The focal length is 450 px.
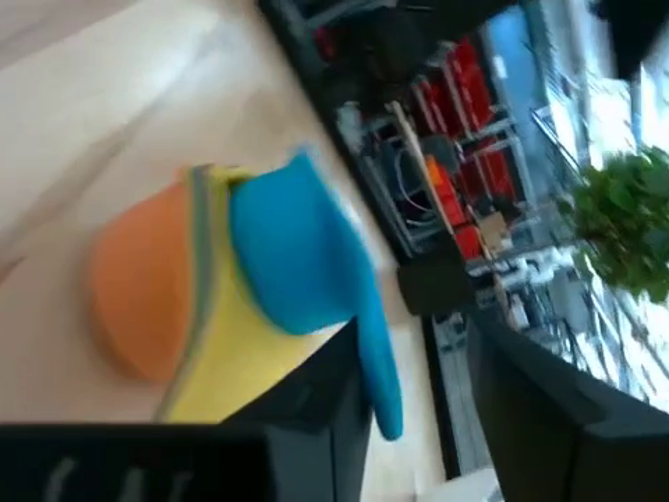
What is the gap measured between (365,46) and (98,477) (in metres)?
0.56

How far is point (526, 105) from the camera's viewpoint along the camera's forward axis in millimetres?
4096

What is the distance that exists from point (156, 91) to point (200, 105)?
0.04m

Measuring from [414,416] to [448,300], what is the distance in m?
0.20

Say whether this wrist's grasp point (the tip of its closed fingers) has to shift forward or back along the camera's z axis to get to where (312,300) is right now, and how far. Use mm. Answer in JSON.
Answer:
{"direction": "forward", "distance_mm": 39}

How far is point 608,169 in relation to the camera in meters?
0.55

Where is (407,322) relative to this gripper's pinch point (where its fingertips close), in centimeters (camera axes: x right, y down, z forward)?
(8.2, 8.0, 50.9)

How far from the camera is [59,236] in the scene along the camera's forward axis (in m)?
0.17

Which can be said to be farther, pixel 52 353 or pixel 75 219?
pixel 75 219

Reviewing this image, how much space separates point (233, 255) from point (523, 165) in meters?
4.61

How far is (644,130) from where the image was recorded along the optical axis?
3.73 metres

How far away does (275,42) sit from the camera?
0.52m

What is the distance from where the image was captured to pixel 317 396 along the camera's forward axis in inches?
2.57

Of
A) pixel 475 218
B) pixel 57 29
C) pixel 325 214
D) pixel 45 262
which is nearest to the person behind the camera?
pixel 325 214

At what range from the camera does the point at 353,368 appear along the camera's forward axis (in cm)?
7.6

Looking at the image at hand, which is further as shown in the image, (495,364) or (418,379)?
(418,379)

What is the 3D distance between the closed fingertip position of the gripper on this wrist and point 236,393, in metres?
0.06

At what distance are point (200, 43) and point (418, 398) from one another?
42.7 cm

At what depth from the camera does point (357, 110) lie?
0.59m

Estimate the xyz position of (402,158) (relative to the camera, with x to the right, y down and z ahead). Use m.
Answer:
(0.546, -0.738, 3.554)

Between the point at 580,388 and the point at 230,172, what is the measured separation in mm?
138

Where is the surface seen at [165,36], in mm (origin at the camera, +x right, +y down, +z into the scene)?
(-106, -135, 292)

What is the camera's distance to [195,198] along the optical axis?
158 mm

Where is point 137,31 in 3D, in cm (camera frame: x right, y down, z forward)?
(-11.2, -12.6, 26.7)

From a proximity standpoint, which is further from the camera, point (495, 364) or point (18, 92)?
point (18, 92)

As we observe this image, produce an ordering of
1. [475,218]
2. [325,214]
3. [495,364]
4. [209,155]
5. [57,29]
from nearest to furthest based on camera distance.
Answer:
1. [495,364]
2. [325,214]
3. [57,29]
4. [209,155]
5. [475,218]

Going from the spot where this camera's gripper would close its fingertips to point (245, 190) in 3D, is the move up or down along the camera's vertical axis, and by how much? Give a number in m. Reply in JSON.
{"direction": "up", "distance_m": 0.040}
